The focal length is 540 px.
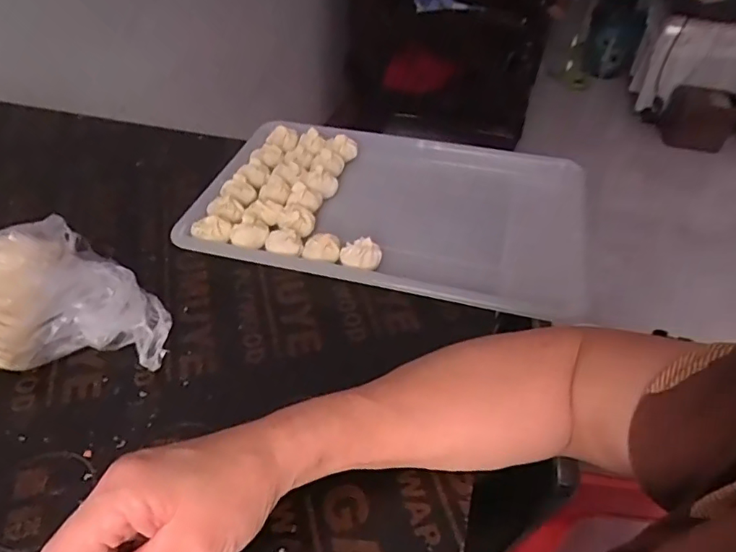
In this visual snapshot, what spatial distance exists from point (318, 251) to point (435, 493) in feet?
0.734

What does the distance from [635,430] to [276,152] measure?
442 millimetres

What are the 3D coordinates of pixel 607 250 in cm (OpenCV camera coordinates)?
(71.8, -7.7, 161.0)

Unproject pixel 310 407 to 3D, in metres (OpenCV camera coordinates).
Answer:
(-0.031, 0.072, 0.294)

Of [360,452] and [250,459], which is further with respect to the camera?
[360,452]

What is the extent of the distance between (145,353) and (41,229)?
6.00 inches

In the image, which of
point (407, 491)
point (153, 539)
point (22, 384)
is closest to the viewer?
point (153, 539)

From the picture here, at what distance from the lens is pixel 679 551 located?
230 mm

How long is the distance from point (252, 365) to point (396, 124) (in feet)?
5.400

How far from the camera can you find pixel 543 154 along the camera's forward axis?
0.569 metres

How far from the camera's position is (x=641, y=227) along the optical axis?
5.464 feet

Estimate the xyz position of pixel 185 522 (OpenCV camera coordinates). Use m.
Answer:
(-0.083, 0.112, 0.244)

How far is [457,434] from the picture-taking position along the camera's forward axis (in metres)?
0.314

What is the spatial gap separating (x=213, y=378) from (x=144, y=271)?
14.1cm

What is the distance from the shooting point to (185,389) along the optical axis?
1.284 feet

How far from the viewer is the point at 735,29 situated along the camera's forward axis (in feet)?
4.770

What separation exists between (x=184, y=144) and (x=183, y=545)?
0.488 meters

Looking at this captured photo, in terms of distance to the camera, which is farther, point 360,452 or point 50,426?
point 50,426

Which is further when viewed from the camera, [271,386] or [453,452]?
[271,386]

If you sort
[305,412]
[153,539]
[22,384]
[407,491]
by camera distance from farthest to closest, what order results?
[22,384]
[407,491]
[305,412]
[153,539]

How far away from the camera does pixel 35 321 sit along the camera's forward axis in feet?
1.303

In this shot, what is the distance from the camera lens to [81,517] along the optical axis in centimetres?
23.7

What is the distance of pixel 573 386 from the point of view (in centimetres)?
32.8
